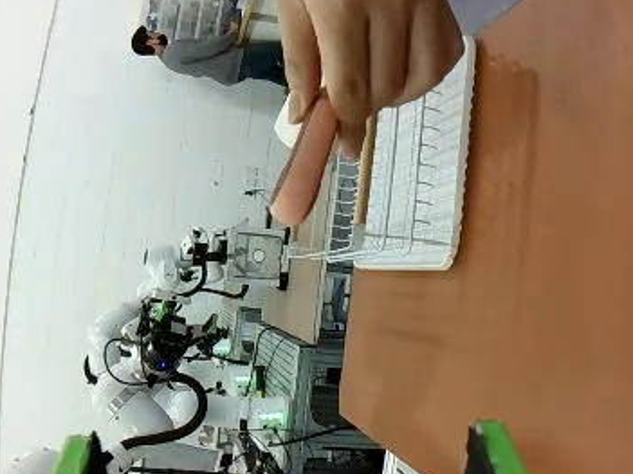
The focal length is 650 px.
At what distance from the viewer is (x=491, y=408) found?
0.676 meters

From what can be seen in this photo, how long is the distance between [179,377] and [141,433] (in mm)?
133

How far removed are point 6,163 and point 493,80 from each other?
17.184 feet

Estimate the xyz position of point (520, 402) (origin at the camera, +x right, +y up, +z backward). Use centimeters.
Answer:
(20.6, -16.5, -62.0)

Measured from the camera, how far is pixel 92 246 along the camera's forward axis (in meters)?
5.391

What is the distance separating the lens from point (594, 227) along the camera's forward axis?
0.546 m

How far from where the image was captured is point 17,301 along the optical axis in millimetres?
5107

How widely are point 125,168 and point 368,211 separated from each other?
4.711m

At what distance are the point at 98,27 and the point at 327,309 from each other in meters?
4.361

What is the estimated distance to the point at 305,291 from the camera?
89.43 inches

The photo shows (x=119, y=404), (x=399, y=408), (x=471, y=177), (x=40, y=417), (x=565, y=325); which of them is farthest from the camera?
(x=40, y=417)

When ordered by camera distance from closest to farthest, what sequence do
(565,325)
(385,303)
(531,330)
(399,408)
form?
(565,325) < (531,330) < (399,408) < (385,303)

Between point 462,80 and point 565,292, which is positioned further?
point 462,80

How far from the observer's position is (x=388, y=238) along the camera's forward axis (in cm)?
107.2

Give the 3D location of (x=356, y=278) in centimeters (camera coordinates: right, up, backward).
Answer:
(7.3, -7.6, -120.1)

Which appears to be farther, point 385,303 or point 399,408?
point 385,303

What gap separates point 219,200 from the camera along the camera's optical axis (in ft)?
18.842

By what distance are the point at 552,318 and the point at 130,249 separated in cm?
523.3

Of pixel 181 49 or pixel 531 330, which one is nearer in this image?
pixel 531 330

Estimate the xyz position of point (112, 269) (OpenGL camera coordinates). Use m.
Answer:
(-1.752, -0.268, -5.426)

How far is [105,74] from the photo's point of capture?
5497 mm

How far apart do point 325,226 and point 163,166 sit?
12.485 ft

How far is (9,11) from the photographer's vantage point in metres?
5.157
